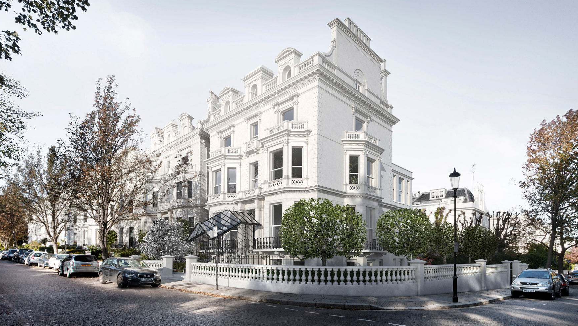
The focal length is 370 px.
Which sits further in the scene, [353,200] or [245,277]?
[353,200]

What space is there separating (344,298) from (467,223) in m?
40.5

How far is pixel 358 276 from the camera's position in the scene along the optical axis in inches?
619

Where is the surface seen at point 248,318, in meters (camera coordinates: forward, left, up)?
(10.29, 1.12, -4.28)

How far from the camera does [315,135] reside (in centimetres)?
2456

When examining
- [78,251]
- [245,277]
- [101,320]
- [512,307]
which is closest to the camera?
[101,320]

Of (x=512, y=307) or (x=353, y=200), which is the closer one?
(x=512, y=307)

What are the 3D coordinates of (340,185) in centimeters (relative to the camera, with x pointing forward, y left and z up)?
(2620, -357, -159)

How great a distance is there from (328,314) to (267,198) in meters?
15.0

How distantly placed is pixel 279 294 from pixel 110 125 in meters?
21.3

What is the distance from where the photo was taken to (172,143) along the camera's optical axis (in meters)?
40.1

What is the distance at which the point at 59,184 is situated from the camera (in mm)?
29740

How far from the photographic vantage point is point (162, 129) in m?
44.3

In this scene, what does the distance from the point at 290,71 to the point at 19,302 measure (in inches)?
835

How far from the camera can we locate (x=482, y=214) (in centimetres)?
4676

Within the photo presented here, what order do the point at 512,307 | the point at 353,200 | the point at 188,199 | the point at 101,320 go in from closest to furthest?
the point at 101,320
the point at 512,307
the point at 353,200
the point at 188,199

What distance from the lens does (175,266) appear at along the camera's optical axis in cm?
2730

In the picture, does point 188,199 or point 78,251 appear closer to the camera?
point 188,199

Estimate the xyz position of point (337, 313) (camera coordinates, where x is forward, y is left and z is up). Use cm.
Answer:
(1176, -152, -471)

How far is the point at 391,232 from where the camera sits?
22308mm

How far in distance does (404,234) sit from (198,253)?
17.3 meters

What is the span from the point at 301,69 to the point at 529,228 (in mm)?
44823

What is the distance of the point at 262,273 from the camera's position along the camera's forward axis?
17.1 metres
